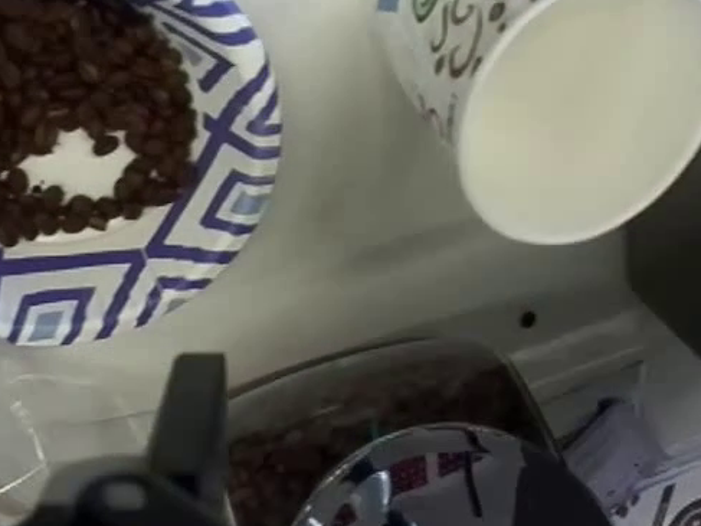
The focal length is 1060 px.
Operator: quick q: pixel column 357, row 428 farther from cam than pixel column 324, row 350?
Robot: Nope.
Operator: Pixel column 566, row 376 and pixel column 251, row 399: which one is nearer to the camera?
Robot: Pixel column 251, row 399.
Operator: From the camera, how far is pixel column 475, row 189? Roughly is fine. Write numbers in words.
Robot: Thirty-one centimetres.
Operator: In this picture, how far from the camera is pixel column 148, row 327? Roughly is fine. Write numbers in words.
Robot: Forty-three centimetres.
Operator: What depth would a depth sensor at the camera report for pixel column 373, row 100? Roughly is fine. Write numbers in words.
Robot: Forty-one centimetres.
